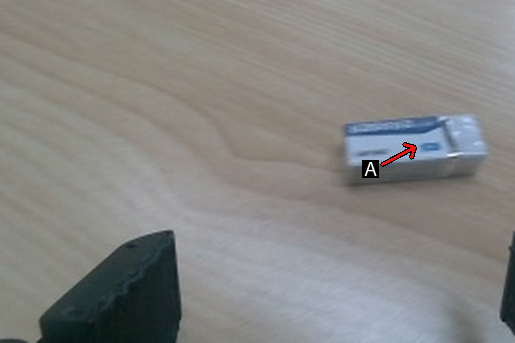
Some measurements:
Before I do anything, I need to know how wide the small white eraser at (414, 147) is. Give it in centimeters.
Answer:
approx. 1.9 centimetres
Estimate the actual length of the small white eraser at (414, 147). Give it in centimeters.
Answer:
approx. 4.3 centimetres
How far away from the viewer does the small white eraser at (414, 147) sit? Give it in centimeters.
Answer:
approx. 12.8 centimetres
